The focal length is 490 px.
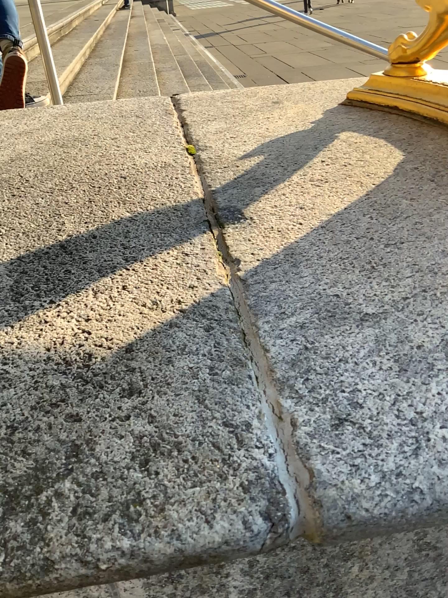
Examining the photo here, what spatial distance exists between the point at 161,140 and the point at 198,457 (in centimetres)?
82

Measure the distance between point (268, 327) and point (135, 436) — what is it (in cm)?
18

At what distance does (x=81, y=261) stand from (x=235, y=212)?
230 mm

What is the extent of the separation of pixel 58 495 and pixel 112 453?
0.05 meters

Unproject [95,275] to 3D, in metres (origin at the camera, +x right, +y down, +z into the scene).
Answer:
(-0.15, -0.02, 0.59)

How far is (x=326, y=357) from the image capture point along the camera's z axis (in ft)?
1.50

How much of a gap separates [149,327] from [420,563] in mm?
459

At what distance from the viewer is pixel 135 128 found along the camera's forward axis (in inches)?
45.4

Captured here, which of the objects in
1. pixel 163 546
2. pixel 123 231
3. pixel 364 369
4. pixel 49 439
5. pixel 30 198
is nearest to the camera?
pixel 163 546

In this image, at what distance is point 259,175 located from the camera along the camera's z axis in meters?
0.82

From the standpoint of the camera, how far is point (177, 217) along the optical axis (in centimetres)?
71

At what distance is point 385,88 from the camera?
3.77 ft

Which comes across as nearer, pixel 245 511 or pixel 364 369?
pixel 245 511

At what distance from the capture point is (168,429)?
0.40 metres

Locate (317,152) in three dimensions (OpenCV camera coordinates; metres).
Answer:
(0.17, -0.26, 0.90)

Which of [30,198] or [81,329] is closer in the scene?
[81,329]

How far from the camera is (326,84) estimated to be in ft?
4.83

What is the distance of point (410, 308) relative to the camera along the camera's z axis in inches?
20.0

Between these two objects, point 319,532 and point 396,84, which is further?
point 396,84

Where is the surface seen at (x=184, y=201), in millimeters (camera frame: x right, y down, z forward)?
(-59, -140, 754)

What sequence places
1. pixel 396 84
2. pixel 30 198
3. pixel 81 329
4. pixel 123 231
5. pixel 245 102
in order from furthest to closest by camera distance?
pixel 245 102 → pixel 396 84 → pixel 30 198 → pixel 123 231 → pixel 81 329

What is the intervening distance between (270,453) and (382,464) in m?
0.08

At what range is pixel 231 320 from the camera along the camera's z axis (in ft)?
1.68
